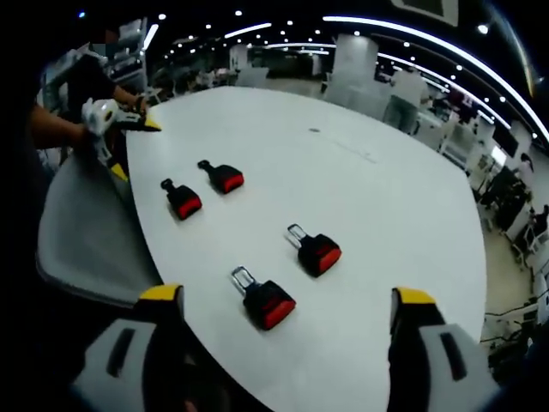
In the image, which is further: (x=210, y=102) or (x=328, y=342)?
(x=210, y=102)

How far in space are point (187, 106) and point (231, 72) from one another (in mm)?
4637

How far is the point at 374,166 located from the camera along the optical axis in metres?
0.46

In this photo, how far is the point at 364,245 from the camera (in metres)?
0.27

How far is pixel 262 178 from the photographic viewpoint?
1.261ft

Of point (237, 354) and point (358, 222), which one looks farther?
point (358, 222)

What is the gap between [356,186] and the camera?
384 mm

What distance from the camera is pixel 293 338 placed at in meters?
0.18

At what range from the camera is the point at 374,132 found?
696 millimetres

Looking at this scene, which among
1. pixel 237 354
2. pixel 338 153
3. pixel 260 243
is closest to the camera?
pixel 237 354

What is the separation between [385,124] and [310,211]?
93.3cm

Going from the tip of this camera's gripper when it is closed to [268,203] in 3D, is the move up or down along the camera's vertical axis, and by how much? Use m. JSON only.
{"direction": "up", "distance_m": 0.073}

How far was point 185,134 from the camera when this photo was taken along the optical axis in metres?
0.57

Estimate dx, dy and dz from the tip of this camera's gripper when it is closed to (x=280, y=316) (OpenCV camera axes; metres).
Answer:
(-0.004, 0.058, 0.055)

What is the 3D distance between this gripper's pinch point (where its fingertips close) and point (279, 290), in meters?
0.08

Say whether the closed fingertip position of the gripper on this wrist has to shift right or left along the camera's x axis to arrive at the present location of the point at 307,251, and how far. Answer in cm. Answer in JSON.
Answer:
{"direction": "right", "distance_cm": 3.1}

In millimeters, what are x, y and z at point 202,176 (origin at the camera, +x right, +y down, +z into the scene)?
(-180, -77, 382)

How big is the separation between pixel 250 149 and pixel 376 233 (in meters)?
0.38

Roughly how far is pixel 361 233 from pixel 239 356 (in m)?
0.26

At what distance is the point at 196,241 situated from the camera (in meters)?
0.26

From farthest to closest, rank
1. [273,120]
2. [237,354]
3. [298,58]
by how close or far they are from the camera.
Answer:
[298,58] → [273,120] → [237,354]

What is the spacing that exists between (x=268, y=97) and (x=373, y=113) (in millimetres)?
2457

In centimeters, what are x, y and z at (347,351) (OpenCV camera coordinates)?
(8.2, 17.3, 16.1)

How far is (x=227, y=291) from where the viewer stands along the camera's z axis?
0.21 meters

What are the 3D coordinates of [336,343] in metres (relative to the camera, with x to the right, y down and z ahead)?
(0.068, 0.163, 0.170)

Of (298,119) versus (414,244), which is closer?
(414,244)

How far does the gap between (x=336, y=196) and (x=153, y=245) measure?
14.04 inches
